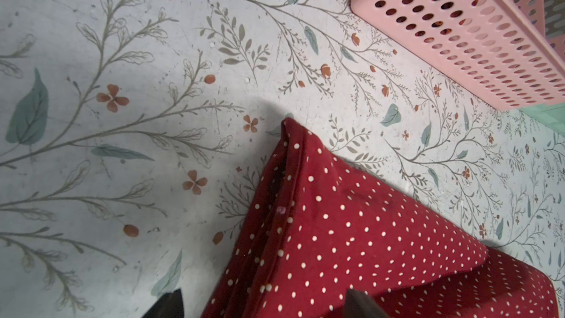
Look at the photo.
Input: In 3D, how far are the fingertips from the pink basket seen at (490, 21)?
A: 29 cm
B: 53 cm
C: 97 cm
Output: A
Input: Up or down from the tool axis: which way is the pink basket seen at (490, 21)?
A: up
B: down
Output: A
